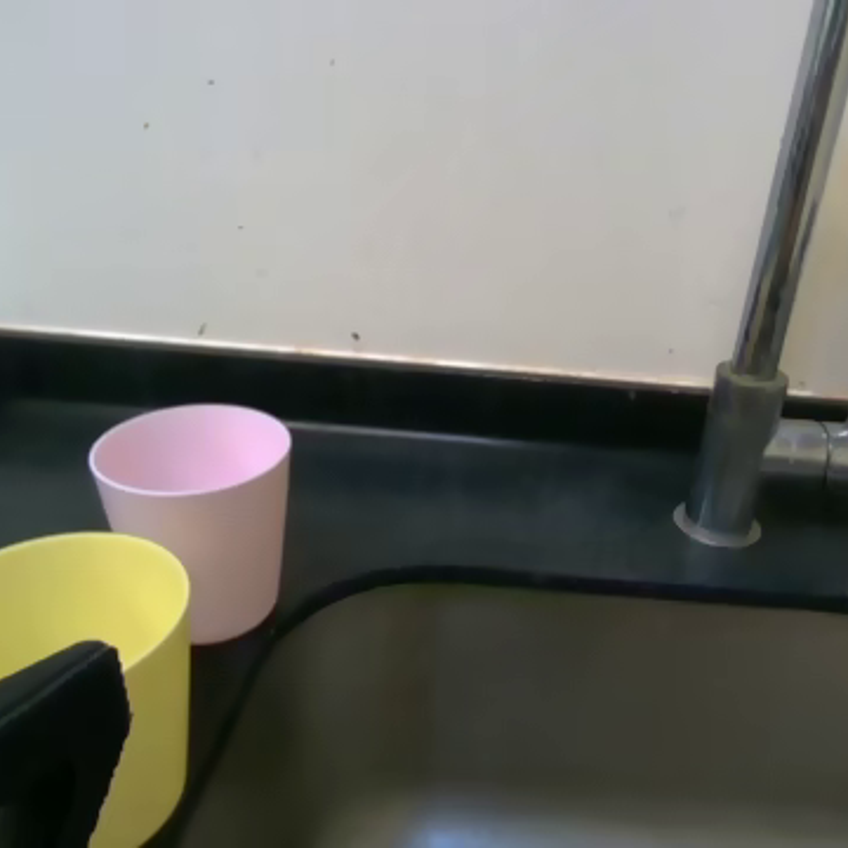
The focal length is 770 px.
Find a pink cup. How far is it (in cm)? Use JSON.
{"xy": [189, 462], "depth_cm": 32.9}
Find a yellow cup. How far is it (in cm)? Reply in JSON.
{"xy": [74, 587], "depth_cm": 25.9}
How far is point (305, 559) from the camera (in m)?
0.369
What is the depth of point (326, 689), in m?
0.352
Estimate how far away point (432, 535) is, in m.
0.393
